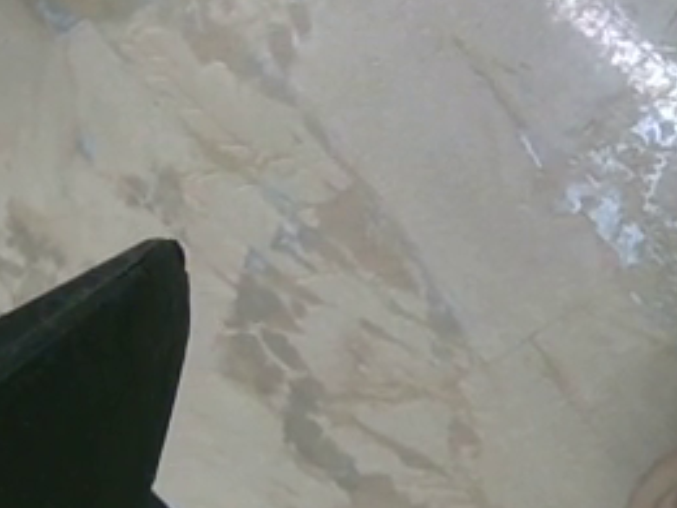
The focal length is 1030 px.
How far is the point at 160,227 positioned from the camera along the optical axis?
1.240ft

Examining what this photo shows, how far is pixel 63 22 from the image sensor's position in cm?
36.2

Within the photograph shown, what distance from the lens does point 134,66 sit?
1.164 ft

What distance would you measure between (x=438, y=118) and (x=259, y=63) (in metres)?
0.063

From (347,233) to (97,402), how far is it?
220mm

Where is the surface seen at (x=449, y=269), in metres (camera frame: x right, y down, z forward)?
(0.035, 0.005, 0.325)

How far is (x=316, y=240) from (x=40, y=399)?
240 mm

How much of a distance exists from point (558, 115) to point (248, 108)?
0.346 feet

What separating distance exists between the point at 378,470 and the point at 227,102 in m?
0.139

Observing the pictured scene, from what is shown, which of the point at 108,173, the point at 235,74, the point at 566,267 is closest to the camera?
the point at 566,267

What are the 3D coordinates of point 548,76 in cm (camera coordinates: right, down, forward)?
(5.9, -5.0, 28.3)

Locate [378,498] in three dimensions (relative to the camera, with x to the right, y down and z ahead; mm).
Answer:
(16, 86, 379)

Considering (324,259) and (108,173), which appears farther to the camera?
(108,173)

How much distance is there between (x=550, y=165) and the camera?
0.294m

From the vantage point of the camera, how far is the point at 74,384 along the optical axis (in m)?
0.116

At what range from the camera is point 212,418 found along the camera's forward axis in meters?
0.403

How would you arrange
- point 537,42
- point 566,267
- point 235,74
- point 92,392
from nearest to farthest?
point 92,392 < point 537,42 < point 566,267 < point 235,74

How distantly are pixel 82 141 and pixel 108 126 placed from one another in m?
0.015

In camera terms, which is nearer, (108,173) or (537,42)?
(537,42)

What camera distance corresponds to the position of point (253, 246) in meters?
0.360

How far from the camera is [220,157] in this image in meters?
0.352

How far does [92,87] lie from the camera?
367 millimetres
